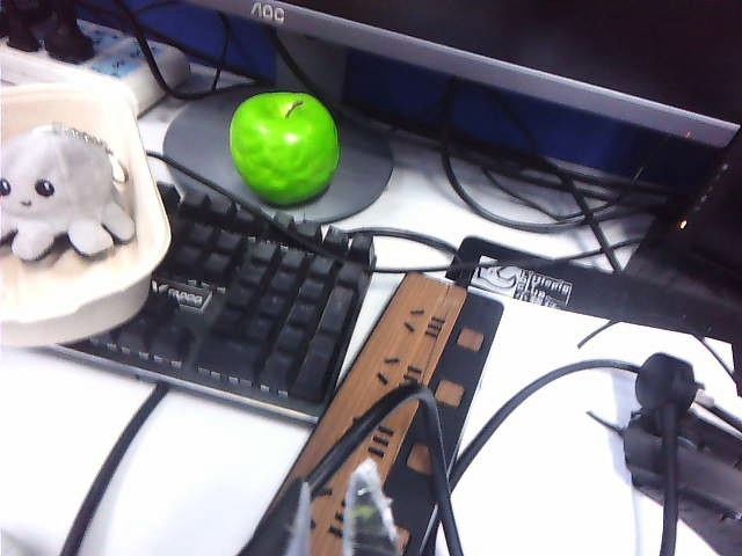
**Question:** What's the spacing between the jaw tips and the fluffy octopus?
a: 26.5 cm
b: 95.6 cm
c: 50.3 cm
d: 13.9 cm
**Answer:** a

